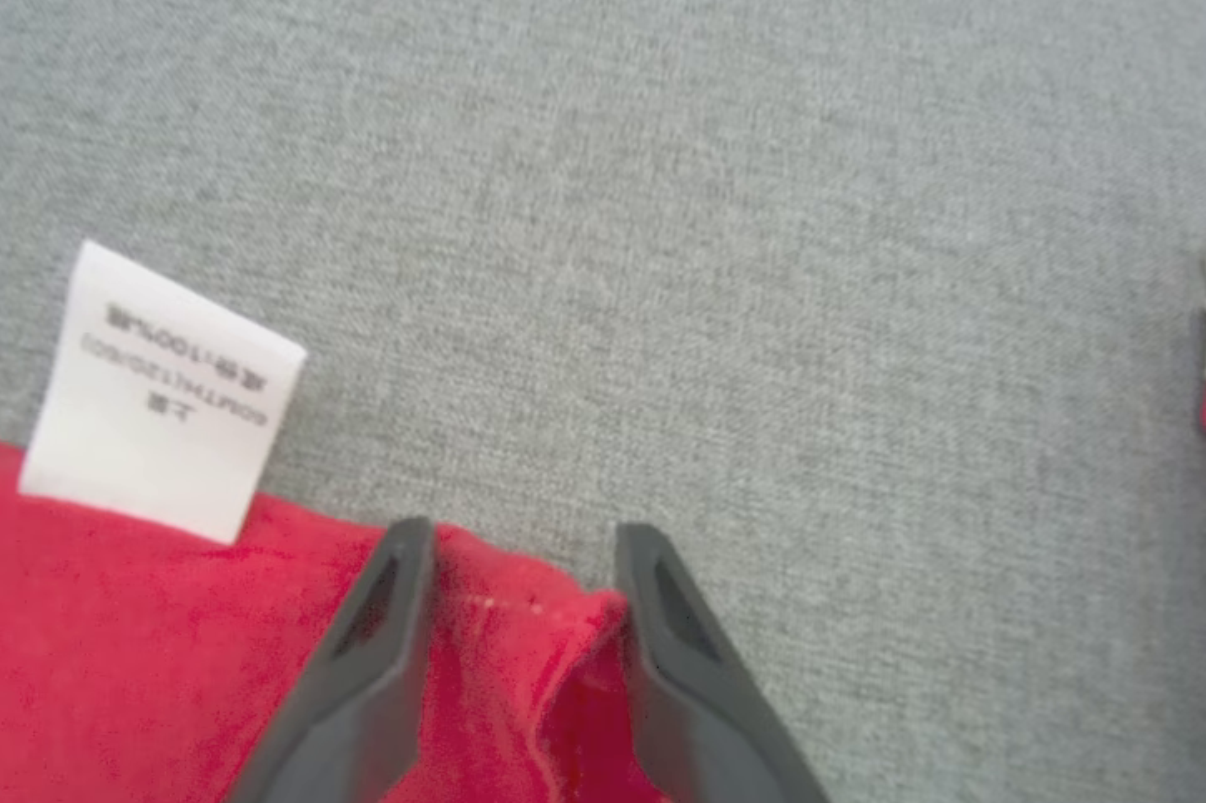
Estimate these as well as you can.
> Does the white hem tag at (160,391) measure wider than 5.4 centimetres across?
No.
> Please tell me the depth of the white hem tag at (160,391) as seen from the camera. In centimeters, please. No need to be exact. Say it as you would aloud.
Nine centimetres.
